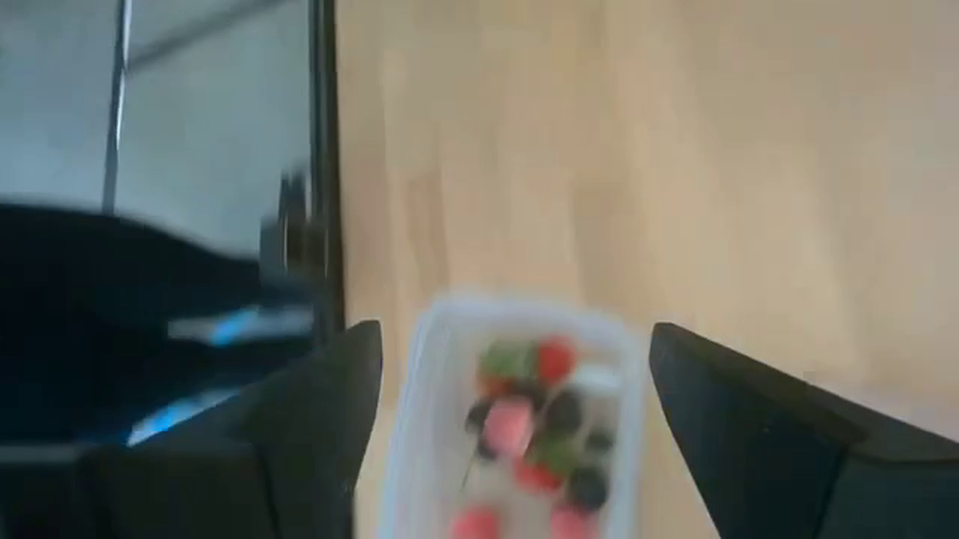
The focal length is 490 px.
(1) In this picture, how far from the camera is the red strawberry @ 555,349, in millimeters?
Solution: approx. 314 mm
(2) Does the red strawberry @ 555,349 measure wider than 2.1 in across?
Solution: no
